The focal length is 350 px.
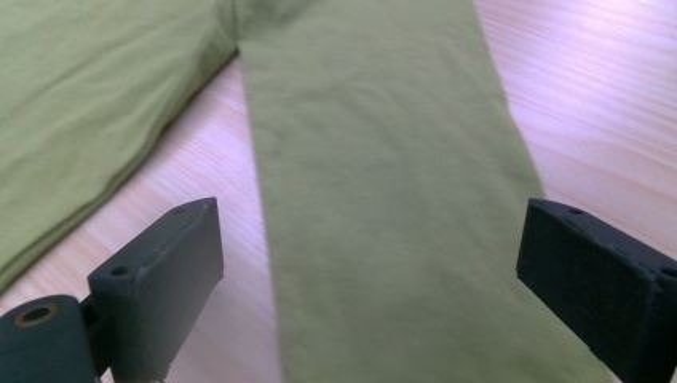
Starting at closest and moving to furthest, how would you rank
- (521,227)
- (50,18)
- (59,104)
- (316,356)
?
(316,356) → (521,227) → (59,104) → (50,18)

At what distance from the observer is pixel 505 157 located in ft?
0.508

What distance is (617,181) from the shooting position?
150mm

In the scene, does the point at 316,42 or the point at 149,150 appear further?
the point at 316,42

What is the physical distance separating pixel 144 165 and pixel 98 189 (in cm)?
2.0

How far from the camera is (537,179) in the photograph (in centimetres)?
15.0

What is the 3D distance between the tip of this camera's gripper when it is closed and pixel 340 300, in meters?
0.034

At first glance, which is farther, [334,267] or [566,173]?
[566,173]

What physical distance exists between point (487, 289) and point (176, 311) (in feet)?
0.342

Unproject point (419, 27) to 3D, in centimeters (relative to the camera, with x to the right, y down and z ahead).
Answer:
(4.7, -9.3, 19.6)

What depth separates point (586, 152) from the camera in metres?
0.156

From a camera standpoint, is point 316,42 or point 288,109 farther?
point 316,42

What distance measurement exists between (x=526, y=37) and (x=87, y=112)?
0.231 metres

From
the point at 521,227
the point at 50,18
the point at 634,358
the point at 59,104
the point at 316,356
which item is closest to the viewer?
the point at 634,358

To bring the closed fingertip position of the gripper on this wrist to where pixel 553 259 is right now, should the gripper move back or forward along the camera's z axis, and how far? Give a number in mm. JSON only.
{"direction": "back", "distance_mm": 30}

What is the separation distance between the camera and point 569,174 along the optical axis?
151 mm

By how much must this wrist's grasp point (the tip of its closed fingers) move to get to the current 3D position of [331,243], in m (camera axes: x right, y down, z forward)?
(-0.011, 0.012, 0.024)

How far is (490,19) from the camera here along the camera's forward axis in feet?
0.654

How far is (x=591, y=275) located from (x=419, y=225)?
0.231 ft

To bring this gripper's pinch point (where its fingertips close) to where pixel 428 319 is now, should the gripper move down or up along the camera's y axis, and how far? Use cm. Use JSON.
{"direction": "down", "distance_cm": 3.7}

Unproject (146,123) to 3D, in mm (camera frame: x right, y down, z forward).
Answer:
(-87, -31, 157)

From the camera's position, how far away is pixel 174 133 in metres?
0.161

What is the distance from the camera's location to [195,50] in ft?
0.591

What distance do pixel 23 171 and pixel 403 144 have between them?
6.53 inches

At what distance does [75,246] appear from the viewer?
0.440 feet

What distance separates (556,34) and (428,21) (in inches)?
2.82

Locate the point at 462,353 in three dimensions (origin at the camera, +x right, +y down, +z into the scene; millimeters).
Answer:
(42, 54, 116)
